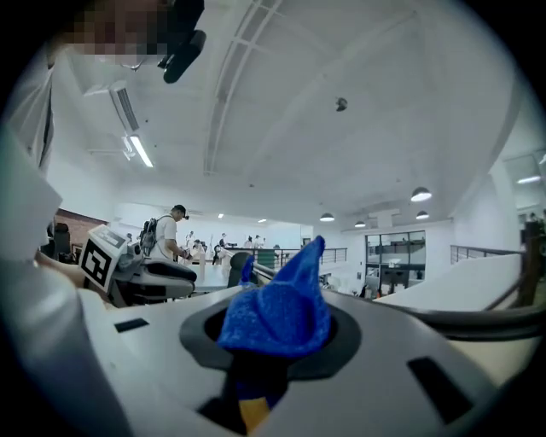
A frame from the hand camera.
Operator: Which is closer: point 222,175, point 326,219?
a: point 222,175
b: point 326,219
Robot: a
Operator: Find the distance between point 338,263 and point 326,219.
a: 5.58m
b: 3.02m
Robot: b
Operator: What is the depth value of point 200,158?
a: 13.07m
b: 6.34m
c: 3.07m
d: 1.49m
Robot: c
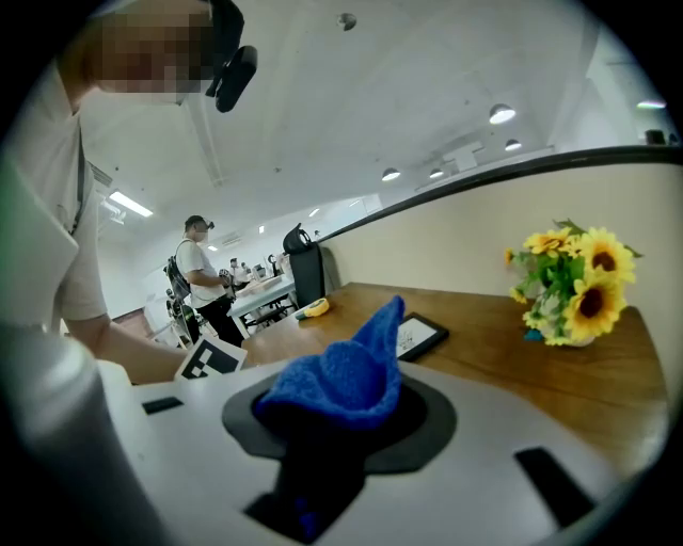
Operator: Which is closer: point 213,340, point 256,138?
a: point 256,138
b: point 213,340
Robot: b
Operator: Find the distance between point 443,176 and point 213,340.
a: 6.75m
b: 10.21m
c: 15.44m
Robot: a
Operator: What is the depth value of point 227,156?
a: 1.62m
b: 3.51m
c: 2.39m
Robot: c
